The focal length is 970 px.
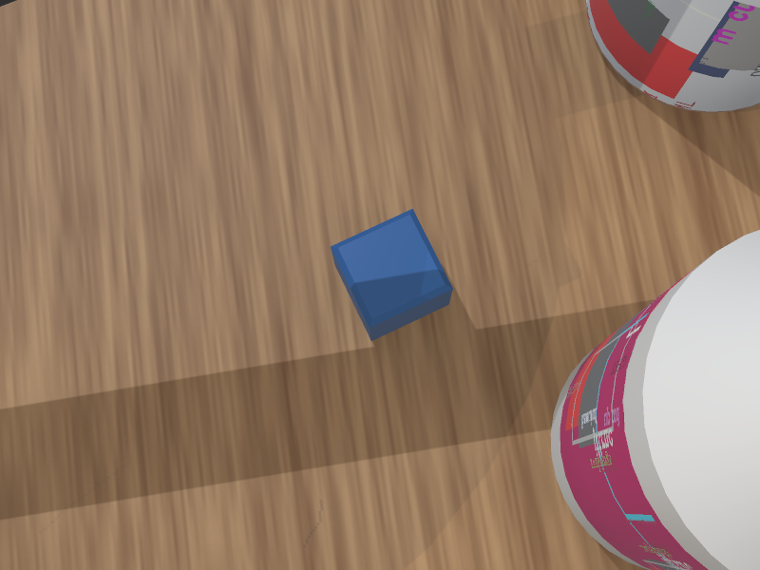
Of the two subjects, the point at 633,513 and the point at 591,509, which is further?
the point at 591,509

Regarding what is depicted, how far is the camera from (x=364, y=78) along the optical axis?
0.895 feet

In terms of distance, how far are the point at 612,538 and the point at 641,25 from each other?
124 millimetres

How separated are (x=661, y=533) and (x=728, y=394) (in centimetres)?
3.9

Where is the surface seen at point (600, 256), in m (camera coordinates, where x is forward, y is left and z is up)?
(0.260, -0.059, 0.007)

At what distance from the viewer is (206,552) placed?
245 millimetres

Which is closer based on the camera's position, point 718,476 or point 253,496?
point 718,476

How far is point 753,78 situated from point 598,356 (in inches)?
3.41

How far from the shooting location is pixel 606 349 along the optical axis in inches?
8.14

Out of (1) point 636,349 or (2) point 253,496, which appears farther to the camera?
(2) point 253,496

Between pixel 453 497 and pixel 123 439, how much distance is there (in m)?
0.09

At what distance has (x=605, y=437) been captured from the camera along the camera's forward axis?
18.4cm

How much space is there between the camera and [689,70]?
0.24m

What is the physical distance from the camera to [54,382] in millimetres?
255

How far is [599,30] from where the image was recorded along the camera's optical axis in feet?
0.86

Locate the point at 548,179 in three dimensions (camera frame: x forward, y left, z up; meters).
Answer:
(0.266, -0.046, 0.029)

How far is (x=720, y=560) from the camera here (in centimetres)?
15.1

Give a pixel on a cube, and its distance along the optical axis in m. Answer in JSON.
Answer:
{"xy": [391, 275], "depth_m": 0.237}
